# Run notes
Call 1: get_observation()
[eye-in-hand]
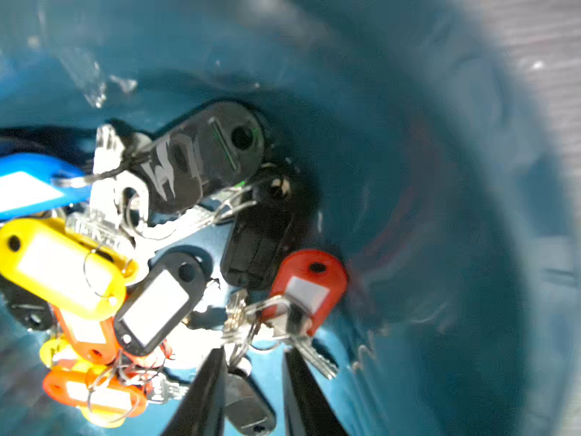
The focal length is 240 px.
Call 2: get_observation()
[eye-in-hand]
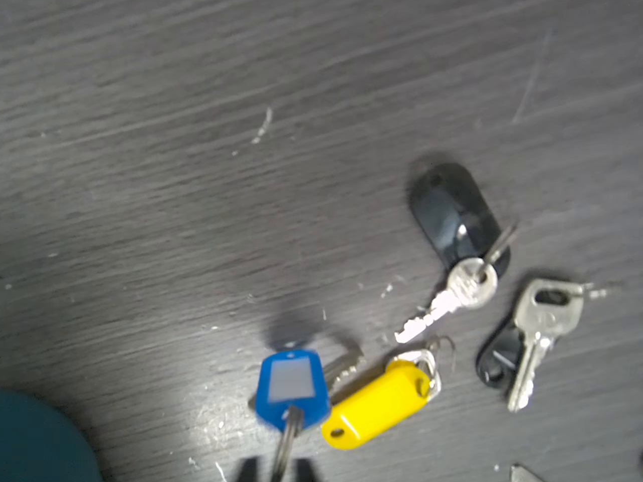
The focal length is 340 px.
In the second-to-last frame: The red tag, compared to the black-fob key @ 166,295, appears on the right side in the image.
